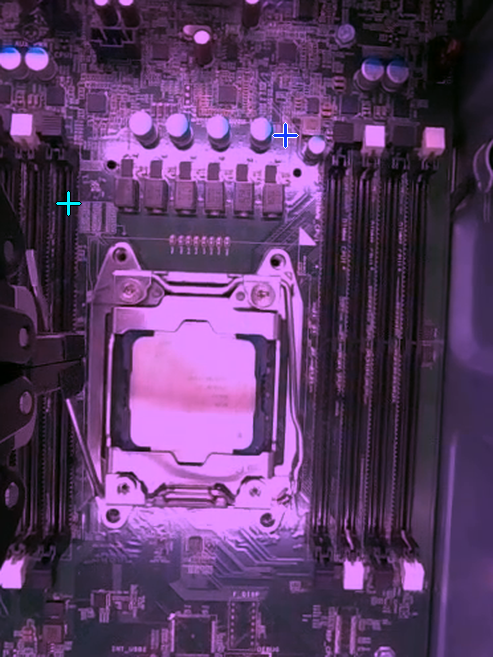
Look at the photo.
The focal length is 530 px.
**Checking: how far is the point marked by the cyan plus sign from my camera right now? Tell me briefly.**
About 18.5 cm.

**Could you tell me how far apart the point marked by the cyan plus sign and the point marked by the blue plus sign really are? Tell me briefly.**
About 8.0 cm, straight-line.

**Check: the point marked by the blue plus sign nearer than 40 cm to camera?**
yes

